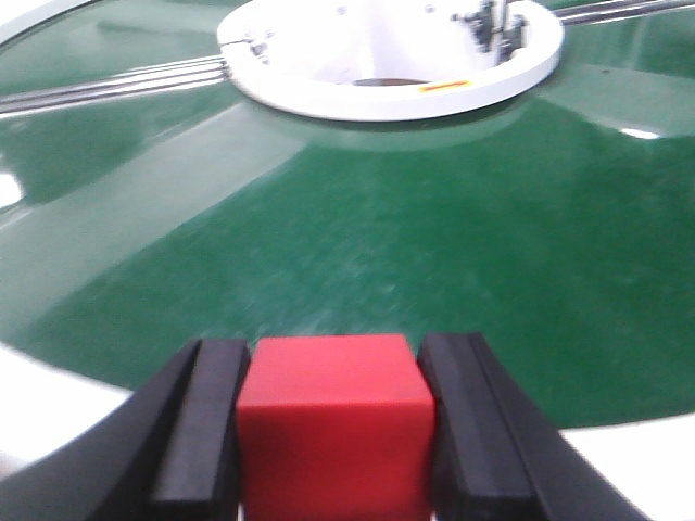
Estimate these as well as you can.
The spot at 275,183 is at a depth of 0.641 m.
From where the picture was taken, the spot at 310,66 is about 1.223 m away.
The picture puts the spot at 28,205 at a depth of 0.643 m.
Measured in 3D, the distance from the spot at 310,66 to the spot at 275,183 is 0.667 m.
The direct distance between the spot at 287,292 and the spot at 95,149 works out to 0.415 m.
Measured from the camera, the spot at 100,382 is 0.431 m away.
Out of the spot at 57,310 and the spot at 95,149, the one further from the camera is the spot at 95,149.
Relative to the camera, the spot at 287,292 sits at a depth of 0.495 m.
